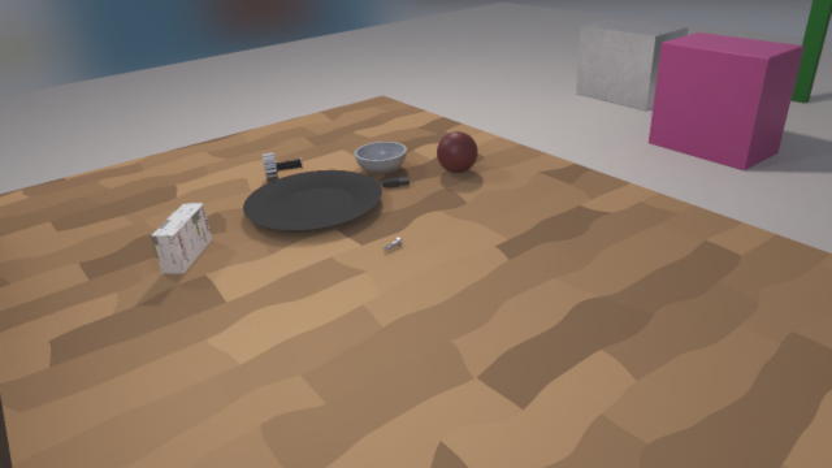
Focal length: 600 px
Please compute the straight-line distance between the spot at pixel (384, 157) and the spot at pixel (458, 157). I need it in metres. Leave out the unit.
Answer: 0.154
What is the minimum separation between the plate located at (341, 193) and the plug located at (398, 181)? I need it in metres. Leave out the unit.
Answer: 0.013
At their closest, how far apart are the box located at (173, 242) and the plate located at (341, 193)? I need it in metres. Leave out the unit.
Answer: 0.054
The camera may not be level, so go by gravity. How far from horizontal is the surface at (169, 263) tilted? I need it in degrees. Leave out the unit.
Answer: 90
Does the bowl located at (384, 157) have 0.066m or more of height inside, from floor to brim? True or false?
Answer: false
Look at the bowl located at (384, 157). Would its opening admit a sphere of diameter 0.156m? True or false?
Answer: false
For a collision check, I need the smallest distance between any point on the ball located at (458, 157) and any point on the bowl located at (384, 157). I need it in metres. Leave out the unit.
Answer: 0.051
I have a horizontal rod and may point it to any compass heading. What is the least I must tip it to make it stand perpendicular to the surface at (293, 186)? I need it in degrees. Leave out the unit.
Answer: 74
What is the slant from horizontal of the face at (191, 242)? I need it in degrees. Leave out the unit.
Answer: 90
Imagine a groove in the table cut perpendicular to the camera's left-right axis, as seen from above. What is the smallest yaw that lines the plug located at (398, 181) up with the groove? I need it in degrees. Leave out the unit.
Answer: 85
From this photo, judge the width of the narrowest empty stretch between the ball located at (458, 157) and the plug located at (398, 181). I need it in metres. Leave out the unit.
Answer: 0.057
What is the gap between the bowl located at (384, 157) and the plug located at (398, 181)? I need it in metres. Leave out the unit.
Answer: 0.023
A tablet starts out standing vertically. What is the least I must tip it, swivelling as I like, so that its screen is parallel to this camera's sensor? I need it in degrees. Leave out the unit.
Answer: 29
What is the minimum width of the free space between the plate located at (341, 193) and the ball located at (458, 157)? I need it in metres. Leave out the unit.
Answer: 0.109
